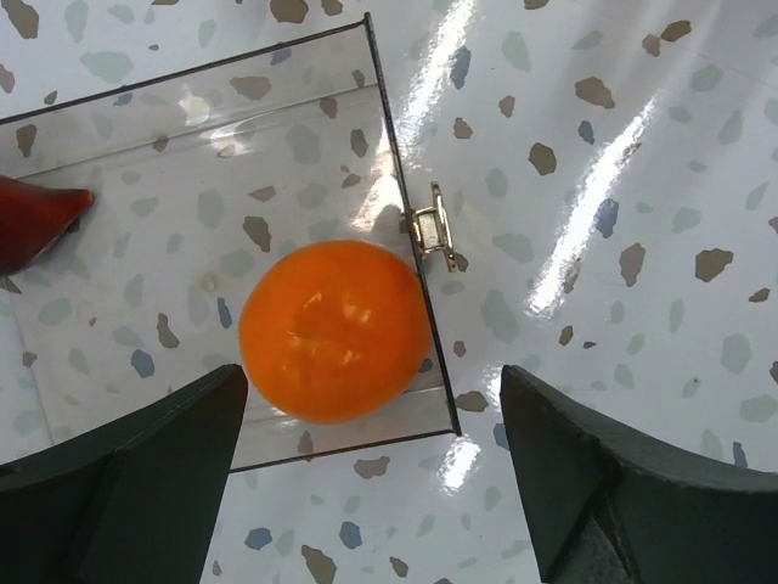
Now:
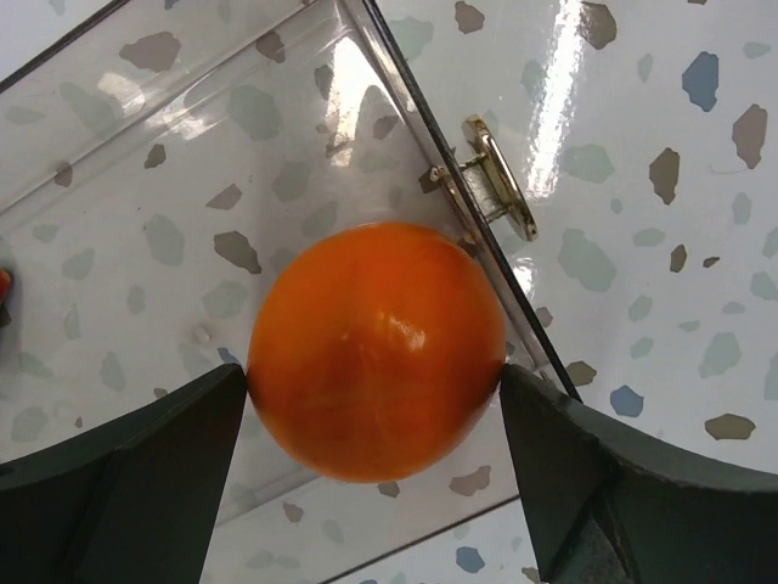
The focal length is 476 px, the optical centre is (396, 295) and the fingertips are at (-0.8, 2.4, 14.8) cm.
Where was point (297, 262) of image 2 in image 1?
[296, 252]
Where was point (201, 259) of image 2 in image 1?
[230, 230]
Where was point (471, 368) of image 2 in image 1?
[399, 352]
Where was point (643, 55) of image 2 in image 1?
[570, 188]
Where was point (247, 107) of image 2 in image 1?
[299, 139]
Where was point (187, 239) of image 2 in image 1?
[226, 212]
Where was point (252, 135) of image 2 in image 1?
[296, 158]
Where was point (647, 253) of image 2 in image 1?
[545, 324]
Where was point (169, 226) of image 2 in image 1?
[217, 200]
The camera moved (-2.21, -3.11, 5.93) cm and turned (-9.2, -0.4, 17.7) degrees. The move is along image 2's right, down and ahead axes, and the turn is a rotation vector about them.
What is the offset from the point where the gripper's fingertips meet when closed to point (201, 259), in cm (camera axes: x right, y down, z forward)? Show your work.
Same point in image 1: (230, 230)
Lens distortion: small
With the camera's turn undone = (230, 230) rotated by (9.2, 0.4, -17.7) degrees = (205, 207)
Shift in y = 207 - 259 = -52 px
Pixels from centre = 207 - 295 = -88 px
Depth = (focal length · move down - pixels from centre · move ahead) / shift = (476 · (-3.11) - (-88) · 5.93) / (-52) = (-1480.36 - (-521.84)) / (-52) = -958.52 / (-52) = 18.4 cm
Right of the camera = (x - centre x) · depth / focal length = (201 - 396) · 18.4 / 476 = -7.5 cm
Down from the camera = (y - centre y) · depth / focal length = (259 - 295) · 18.4 / 476 = -1.4 cm
Offset = (right, down, depth) - fingertips = (-7.5, -1.4, 18.4) - (-0.8, 2.4, 14.8) = (-6.7, -3.8, 3.6) cm
Between the fingers? no
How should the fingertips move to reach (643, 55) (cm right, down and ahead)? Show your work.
Same point in image 1: (570, 188)
Lens distortion: small
With the camera's turn undone = (570, 188) rotated by (9.2, 0.4, -17.7) degrees = (529, 52)
Shift in x = 529 - 643 = -114 px
Pixels from centre = 529 - 396 = 133 px
Depth = (focal length · move right - pixels from centre · move ahead) / shift = (476 · (-2.21) - 133 · 5.93) / (-114) = (-1051.96 - 788.69) / (-114) = -1840.65 / (-114) = 16.1 cm
Right of the camera ≈ 8.5 cm
Down from the camera ≈ -8.3 cm
Offset = (right, down, depth) - fingertips = (8.5, -8.3, 16.1) - (-0.8, 2.4, 14.8) = (9.3, -10.7, 1.3) cm
Between the fingers? no
